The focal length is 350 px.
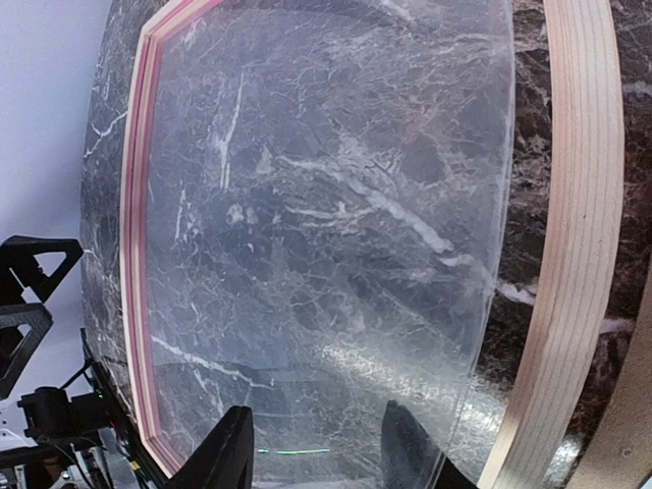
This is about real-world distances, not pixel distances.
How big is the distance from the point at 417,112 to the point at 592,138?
61 mm

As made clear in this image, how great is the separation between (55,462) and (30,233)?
44.30 inches

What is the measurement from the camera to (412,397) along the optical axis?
123mm

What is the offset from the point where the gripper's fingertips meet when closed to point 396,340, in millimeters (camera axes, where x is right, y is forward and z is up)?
(30, 33, 16)

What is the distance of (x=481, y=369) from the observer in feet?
0.34

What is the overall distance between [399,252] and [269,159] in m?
0.08

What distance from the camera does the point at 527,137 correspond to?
9.1cm

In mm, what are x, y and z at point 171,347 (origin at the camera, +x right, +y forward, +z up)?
(-120, 264, -85)

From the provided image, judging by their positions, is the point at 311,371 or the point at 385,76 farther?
the point at 311,371

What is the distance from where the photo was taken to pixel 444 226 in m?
0.11

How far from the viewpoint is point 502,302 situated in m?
0.10

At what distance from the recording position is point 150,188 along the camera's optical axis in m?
0.28

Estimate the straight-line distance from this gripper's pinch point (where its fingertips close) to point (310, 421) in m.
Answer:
0.08

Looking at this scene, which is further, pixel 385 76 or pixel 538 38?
pixel 385 76

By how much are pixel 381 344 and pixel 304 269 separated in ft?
0.16

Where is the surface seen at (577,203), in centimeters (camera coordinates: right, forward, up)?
(7.6, 8.2, 1.2)

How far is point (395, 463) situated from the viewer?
12.7cm

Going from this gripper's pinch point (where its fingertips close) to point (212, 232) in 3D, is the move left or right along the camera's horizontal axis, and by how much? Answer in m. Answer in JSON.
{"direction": "left", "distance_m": 0.064}

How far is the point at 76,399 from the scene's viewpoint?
1.392ft

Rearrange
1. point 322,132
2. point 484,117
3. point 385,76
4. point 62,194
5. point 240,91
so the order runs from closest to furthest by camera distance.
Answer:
point 484,117 < point 385,76 < point 322,132 < point 240,91 < point 62,194

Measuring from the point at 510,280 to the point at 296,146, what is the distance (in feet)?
0.35

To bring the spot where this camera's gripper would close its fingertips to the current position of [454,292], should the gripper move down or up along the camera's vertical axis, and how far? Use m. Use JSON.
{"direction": "up", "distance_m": 0.036}

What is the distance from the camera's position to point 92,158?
44.7 cm

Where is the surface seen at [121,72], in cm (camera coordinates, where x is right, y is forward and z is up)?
(-24.3, 35.1, 21.5)

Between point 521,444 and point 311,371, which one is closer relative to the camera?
point 521,444

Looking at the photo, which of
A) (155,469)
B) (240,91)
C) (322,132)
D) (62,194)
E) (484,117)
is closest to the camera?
(484,117)

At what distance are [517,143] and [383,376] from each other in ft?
0.33
